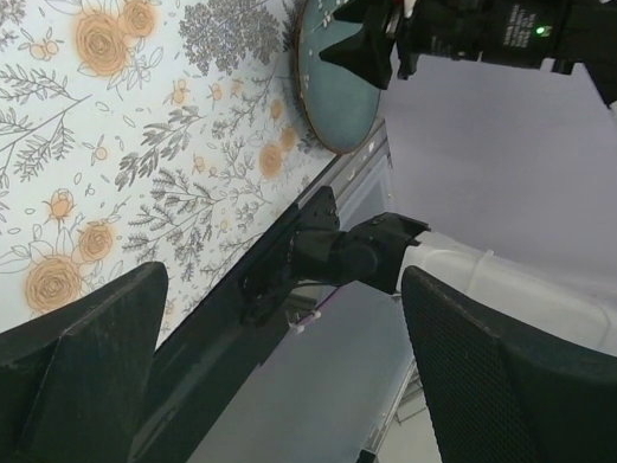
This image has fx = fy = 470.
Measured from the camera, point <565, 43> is 34.7 cm away.
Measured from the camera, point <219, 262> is 45.0 cm away.
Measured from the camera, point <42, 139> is 28.9 cm away.
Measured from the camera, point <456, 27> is 37.5 cm away.
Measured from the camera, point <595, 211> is 66.3 cm away.
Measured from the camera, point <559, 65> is 37.0 cm away.
